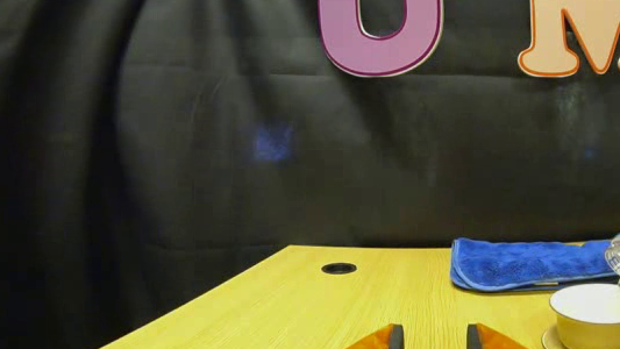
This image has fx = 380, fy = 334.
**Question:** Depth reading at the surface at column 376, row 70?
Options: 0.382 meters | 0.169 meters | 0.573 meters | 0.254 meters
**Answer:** 0.573 meters

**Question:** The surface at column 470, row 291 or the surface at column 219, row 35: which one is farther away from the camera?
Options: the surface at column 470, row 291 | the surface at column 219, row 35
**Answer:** the surface at column 219, row 35

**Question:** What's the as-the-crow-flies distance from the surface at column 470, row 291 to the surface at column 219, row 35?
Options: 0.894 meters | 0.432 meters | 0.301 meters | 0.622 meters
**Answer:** 0.622 meters

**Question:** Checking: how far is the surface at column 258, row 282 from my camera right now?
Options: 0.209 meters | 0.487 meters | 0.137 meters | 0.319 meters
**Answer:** 0.487 meters

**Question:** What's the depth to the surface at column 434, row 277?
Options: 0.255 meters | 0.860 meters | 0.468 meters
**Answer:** 0.468 meters

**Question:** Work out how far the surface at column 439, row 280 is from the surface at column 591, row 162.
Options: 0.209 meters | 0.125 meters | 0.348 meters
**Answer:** 0.348 meters

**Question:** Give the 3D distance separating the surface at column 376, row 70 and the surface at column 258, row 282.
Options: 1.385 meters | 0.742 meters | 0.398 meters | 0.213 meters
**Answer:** 0.398 meters

